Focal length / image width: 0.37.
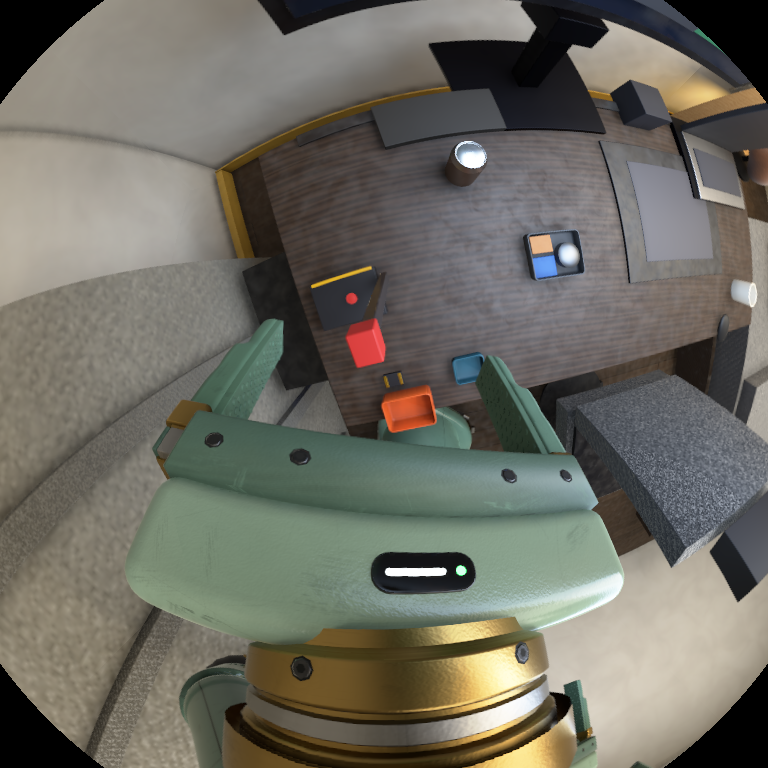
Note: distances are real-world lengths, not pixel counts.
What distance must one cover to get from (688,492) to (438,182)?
2.882 feet

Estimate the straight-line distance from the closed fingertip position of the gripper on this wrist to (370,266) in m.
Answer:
0.43

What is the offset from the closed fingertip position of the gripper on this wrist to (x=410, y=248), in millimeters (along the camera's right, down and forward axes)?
(52, -256, 379)

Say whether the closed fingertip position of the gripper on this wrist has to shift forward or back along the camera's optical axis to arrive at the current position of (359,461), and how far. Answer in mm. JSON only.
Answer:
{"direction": "back", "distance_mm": 91}

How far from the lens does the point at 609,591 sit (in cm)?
3.8

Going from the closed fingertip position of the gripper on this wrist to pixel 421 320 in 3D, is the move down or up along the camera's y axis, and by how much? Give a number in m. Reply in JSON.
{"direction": "up", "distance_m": 0.117}

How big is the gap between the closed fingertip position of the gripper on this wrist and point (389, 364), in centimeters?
48.6

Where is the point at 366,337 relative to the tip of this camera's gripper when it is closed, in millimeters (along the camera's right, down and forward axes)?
(-16, -22, 85)

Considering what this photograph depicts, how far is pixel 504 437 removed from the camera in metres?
0.12

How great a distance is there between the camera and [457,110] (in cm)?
37.5

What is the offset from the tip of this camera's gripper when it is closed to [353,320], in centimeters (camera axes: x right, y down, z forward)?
(-6.3, -11.3, 42.1)

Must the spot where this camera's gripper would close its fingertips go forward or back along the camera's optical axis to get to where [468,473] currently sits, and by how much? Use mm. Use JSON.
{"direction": "back", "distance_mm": 88}

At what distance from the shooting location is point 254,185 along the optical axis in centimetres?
111.0

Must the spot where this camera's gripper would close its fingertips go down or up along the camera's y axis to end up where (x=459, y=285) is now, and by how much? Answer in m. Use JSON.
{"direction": "up", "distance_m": 0.186}

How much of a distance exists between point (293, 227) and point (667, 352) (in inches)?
85.36

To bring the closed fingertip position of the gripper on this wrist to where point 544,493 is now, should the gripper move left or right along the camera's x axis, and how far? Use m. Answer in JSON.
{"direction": "right", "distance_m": 0.040}

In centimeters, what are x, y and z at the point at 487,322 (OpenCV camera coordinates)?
(22.2, -13.2, 57.6)

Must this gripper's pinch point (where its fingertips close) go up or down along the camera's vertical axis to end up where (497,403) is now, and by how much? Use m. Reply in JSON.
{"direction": "down", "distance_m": 0.026}

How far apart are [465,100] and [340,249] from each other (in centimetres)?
43.5

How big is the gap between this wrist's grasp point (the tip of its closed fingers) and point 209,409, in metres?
0.10
